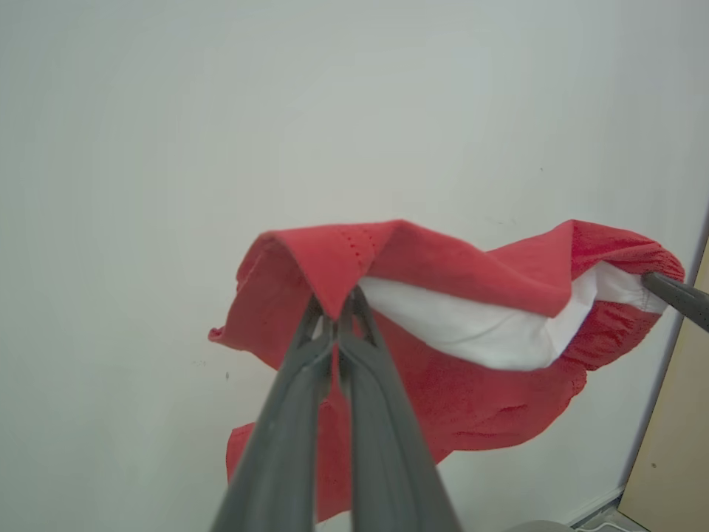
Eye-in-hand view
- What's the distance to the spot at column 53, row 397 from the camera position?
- About 28.4 centimetres from the camera.
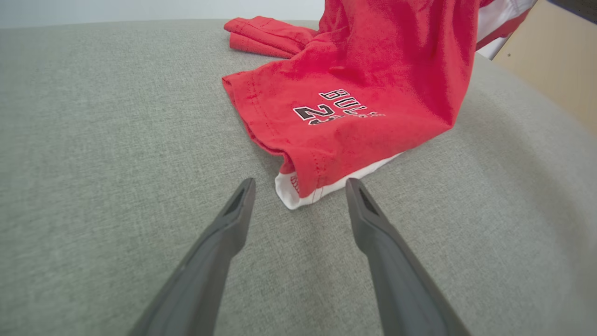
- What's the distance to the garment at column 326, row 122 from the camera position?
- About 15.6 centimetres from the camera.
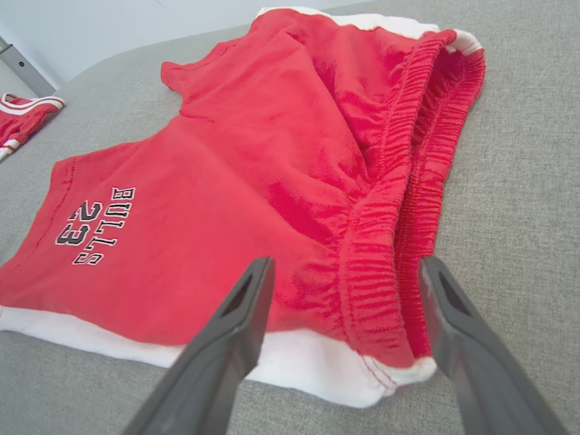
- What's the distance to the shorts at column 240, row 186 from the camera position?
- About 19.8 centimetres from the camera.
